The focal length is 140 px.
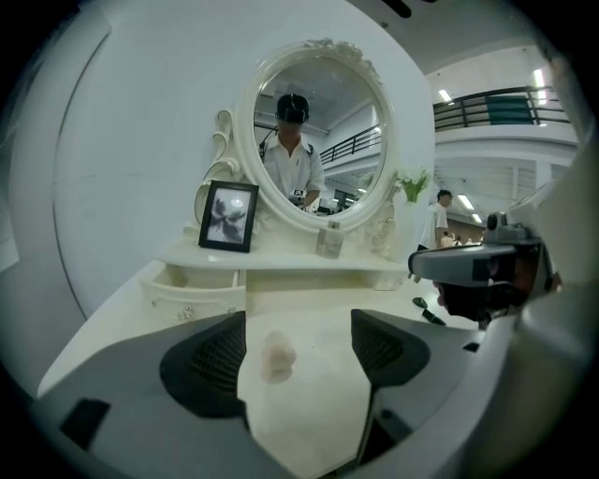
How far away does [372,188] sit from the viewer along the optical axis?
452 mm

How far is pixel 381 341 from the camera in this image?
0.176 ft

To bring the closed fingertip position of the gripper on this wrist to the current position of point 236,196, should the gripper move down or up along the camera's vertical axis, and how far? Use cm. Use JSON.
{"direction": "up", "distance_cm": 15.3}

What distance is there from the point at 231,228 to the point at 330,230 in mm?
231

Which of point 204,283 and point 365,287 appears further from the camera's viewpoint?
point 365,287

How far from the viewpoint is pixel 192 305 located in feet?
0.542

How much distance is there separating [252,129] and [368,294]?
0.555 meters

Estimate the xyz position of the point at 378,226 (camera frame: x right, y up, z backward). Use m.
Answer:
(0.284, 0.050, -0.467)

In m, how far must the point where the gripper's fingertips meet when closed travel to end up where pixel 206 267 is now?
0.204

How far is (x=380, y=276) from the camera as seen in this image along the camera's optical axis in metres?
0.404

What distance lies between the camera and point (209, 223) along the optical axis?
0.915 ft

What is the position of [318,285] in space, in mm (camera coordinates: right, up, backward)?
(56, -132, -400)

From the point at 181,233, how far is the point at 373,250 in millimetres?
620

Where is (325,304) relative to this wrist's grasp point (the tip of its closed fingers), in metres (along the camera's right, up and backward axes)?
(0.054, -0.101, -0.212)

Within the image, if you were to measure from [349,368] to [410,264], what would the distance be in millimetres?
179

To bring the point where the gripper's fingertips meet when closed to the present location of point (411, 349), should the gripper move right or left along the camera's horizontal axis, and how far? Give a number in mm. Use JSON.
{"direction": "right", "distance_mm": 34}

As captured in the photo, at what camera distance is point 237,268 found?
242 millimetres

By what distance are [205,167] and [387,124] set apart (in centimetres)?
63.3

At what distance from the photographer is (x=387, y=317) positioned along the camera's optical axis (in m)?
0.063

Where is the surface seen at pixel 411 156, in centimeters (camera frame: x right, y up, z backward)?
(48.4, 36.5, -46.2)

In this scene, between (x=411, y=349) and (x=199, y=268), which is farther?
(x=199, y=268)

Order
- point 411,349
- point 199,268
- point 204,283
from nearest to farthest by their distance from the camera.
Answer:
1. point 411,349
2. point 199,268
3. point 204,283

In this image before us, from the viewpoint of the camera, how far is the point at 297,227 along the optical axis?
386 millimetres

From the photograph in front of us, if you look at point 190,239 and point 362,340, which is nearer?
point 362,340

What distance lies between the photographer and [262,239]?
1.238ft

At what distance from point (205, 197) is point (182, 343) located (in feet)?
1.129

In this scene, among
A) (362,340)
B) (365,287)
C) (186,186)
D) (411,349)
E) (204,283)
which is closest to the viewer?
(411,349)
